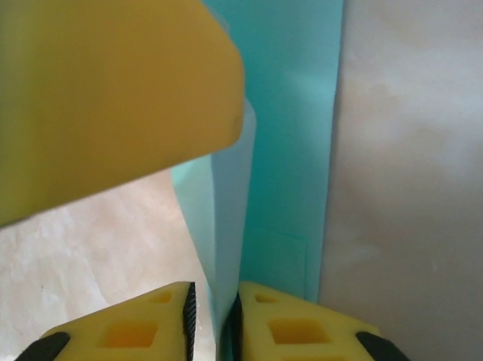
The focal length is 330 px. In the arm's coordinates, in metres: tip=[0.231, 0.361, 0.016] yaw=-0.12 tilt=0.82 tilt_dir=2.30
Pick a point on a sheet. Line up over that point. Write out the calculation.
Sheet: pixel (297, 92)
Where the gripper would land: (214, 297)
Offset right in the picture ≈ 0.024 m
Offset up in the picture ≈ 0.055 m
Picture right, in the arm's axes = (cos(yaw), sin(yaw)) = (cos(-0.12), sin(-0.12)) = (0.993, -0.120)
Picture up, in the arm's axes = (-sin(yaw), cos(yaw)) = (0.120, 0.993)
Move = offset right × picture right + offset up × picture up = 0.024 × (0.993, -0.120) + 0.055 × (0.120, 0.993) = (0.030, 0.052) m
Target = tip + move = (0.231, 0.361) + (0.030, 0.052) = (0.261, 0.413) m
Length of the move = √(0.030² + 0.052²) = 0.060 m
Lined up before moving (within 0.02 m)? 0.060 ≥ 0.02, so no
